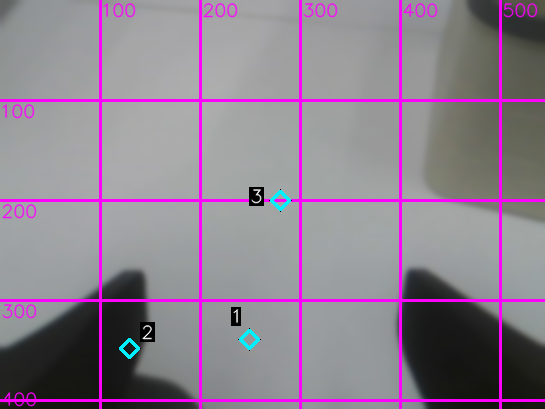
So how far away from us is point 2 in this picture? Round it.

4 in

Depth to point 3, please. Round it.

18 in

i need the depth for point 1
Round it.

14 in

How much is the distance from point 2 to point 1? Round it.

11 in

